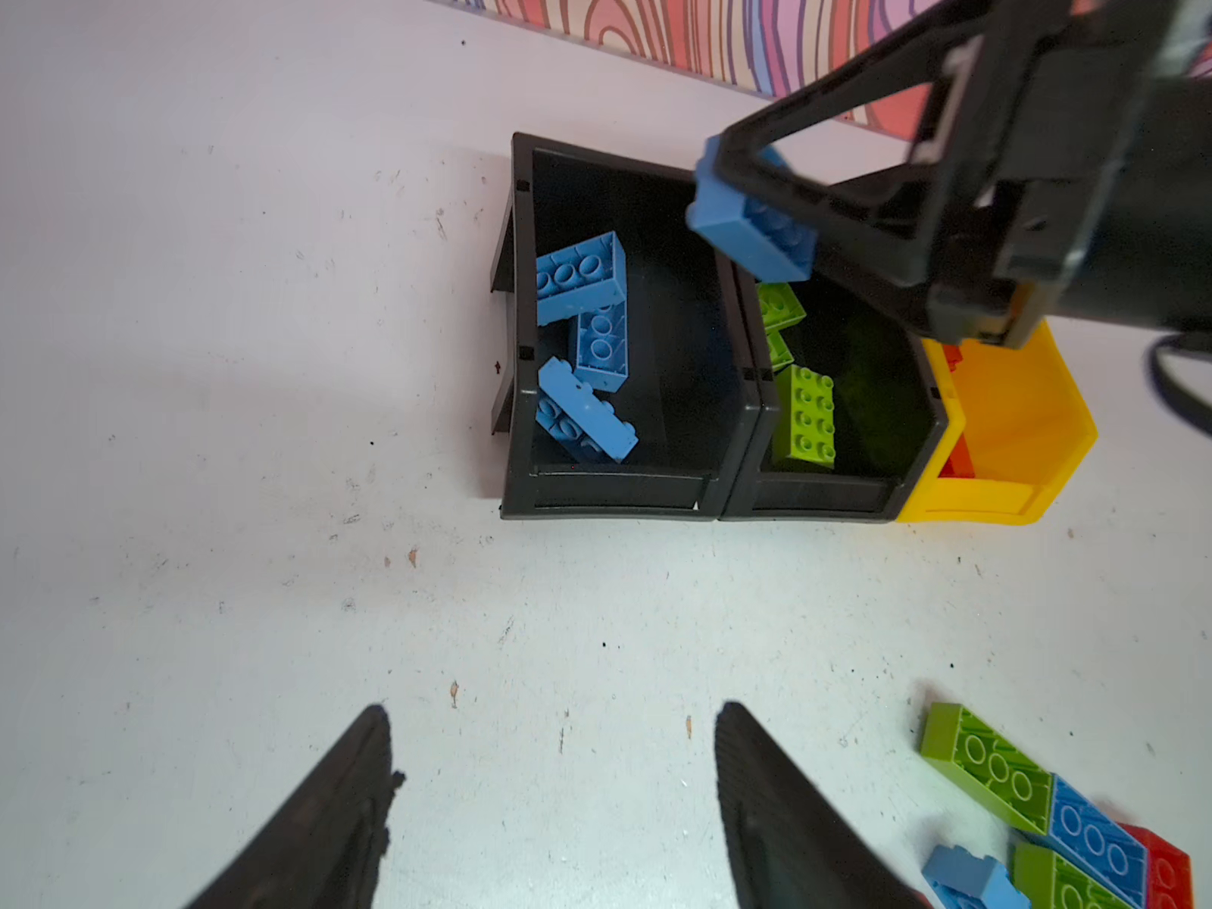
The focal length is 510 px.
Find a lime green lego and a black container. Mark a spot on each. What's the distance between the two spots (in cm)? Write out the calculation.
Lime green lego: at (966, 749), depth ~ 28.0 cm
Black container: at (688, 399), depth ~ 29.4 cm
Offset across the image ~ 23.4 cm
Depth offset = 29.4 - 28.0 = 1.4 cm
Straight-line distance = sqrt(offset across the image**2 + depth offset**2) = sqrt(23.4**2 + 1.4**2) = 23.4 cm
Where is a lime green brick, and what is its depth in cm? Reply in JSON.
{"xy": [1052, 882], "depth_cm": 26.5}
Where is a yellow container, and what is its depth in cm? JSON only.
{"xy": [1016, 408], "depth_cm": 34.9}
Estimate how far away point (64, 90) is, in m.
0.294
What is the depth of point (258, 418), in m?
0.261
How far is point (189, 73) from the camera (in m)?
0.320
